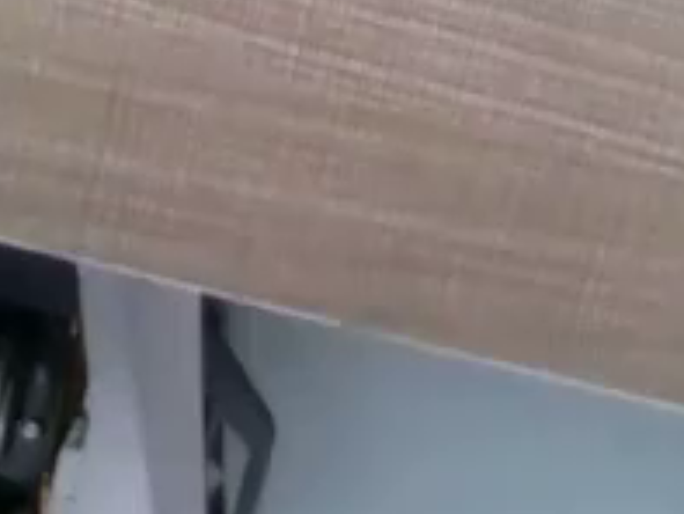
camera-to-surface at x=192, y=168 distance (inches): 10.9
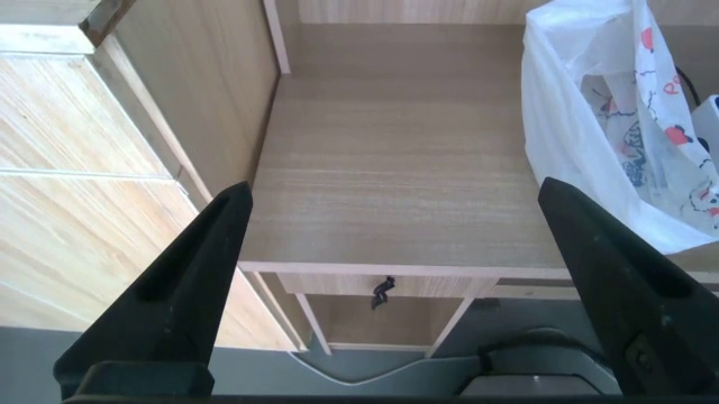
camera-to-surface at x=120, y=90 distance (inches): 10.2
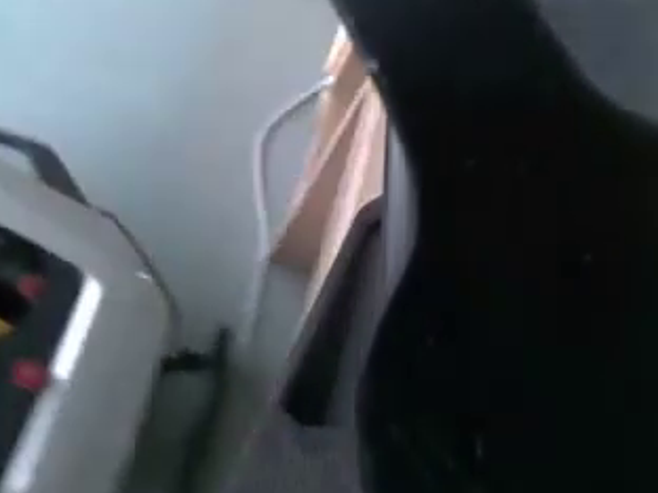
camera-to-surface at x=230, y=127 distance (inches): 49.8
